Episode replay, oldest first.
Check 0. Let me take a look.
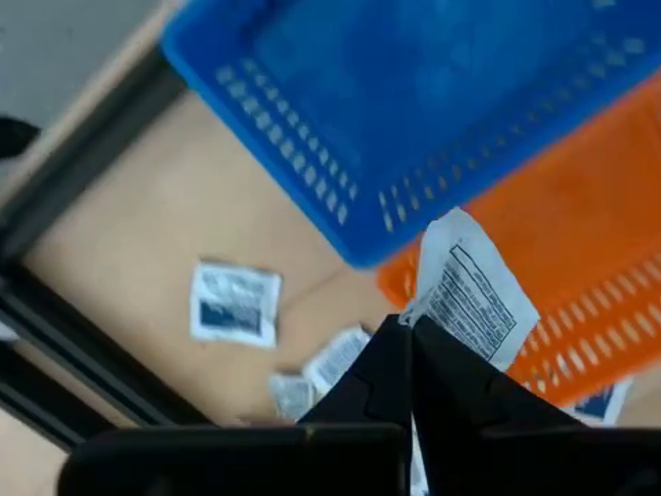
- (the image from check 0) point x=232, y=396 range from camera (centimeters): 28.2
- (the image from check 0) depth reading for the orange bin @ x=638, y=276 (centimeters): 21.3
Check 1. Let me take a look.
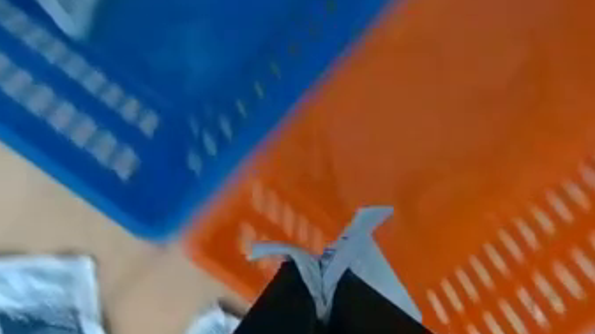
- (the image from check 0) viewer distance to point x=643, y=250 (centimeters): 21.5
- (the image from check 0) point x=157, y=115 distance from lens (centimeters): 20.8
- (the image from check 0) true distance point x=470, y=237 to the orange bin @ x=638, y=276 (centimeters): 16.7
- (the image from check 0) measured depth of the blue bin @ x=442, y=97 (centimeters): 19.7
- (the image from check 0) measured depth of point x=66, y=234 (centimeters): 24.6
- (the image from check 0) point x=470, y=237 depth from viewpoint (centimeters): 10.1
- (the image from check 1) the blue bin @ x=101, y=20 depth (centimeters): 17.4
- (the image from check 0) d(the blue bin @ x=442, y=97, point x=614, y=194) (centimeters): 9.8
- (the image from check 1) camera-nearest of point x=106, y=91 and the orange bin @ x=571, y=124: point x=106, y=91
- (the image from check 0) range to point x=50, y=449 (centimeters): 30.4
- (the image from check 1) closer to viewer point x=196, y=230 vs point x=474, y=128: point x=196, y=230
